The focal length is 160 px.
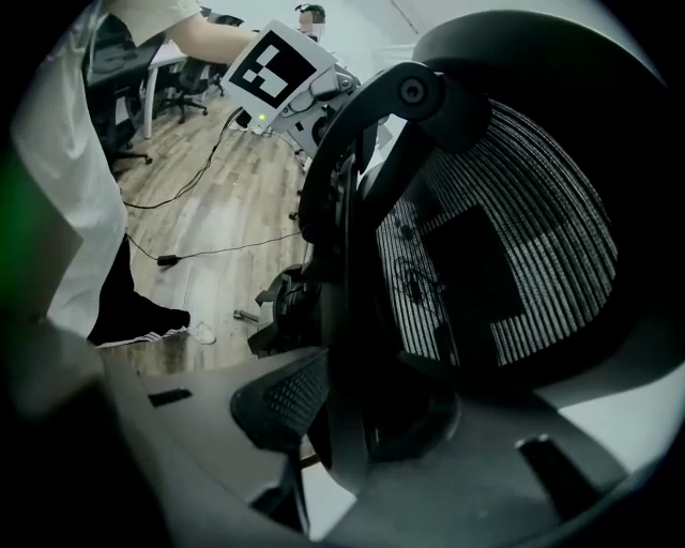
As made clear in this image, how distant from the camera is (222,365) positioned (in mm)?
674

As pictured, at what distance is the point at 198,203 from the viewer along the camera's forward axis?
2.788 ft
